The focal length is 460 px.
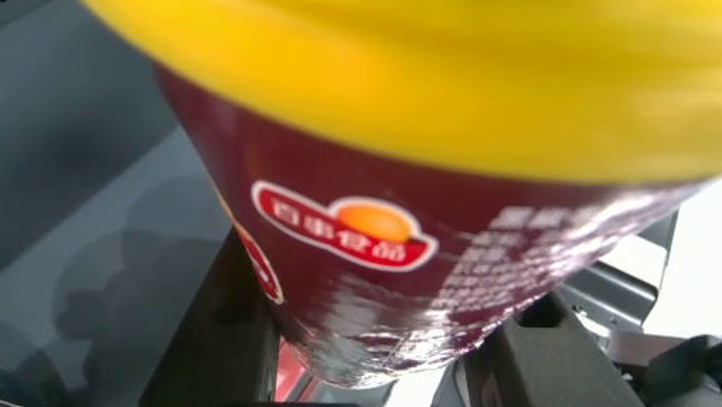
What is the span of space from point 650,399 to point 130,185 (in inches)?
15.34

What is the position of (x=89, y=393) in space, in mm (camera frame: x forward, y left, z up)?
(197, 122, -85)

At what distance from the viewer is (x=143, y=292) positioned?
22.8cm

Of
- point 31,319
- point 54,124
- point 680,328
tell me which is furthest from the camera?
point 680,328

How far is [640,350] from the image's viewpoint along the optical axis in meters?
0.415

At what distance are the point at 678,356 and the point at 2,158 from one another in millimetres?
464

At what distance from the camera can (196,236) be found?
0.831ft

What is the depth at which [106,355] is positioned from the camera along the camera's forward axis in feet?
0.680

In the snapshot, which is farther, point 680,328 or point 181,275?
point 680,328

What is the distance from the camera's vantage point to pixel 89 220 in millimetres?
239

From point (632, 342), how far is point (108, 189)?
0.446 metres

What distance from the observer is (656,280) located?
487 mm

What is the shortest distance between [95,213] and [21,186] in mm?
46

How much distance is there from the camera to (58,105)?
0.278m

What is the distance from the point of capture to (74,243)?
0.754 ft

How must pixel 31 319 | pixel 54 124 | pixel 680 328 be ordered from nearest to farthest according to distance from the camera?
pixel 31 319 < pixel 54 124 < pixel 680 328

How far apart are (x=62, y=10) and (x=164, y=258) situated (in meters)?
0.226

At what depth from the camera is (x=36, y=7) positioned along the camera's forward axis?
0.323m

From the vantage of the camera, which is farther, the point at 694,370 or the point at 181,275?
the point at 694,370

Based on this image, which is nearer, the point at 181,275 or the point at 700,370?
the point at 181,275

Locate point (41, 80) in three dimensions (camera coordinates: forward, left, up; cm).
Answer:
(28.5, 20.8, 8.1)

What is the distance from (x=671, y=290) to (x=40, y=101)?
22.58 inches

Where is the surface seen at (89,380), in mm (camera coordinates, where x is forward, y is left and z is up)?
(199, 123, -81)
